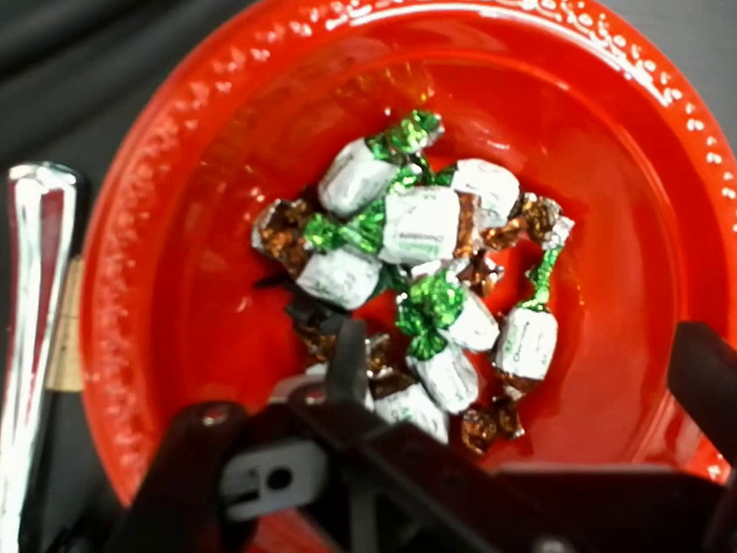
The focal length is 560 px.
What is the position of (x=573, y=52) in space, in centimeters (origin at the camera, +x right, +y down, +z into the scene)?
(5.3, -5.8, 14.2)

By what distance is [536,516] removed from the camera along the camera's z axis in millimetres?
73

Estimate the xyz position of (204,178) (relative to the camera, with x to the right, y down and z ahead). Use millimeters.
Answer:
(-36, -22, 128)

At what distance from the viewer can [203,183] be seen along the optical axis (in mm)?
128

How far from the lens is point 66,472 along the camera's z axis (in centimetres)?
16.9

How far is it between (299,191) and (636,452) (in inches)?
4.90

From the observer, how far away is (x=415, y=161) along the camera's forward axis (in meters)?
0.16

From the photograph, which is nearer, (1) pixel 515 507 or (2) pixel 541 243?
(1) pixel 515 507

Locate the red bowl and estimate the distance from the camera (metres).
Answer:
[729,253], 0.150 metres

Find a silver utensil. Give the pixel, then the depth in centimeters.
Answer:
(37, 322), 15.9 centimeters

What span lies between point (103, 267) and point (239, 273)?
0.05 m

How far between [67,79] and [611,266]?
16.9cm

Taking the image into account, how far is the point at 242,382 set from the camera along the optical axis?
0.16m

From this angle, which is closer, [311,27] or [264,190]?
[311,27]

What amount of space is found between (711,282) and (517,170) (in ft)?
0.21

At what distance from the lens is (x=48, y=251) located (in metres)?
0.16

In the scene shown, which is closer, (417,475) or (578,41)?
(417,475)

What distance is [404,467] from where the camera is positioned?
8.7 centimetres

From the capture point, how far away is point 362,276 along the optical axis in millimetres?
163
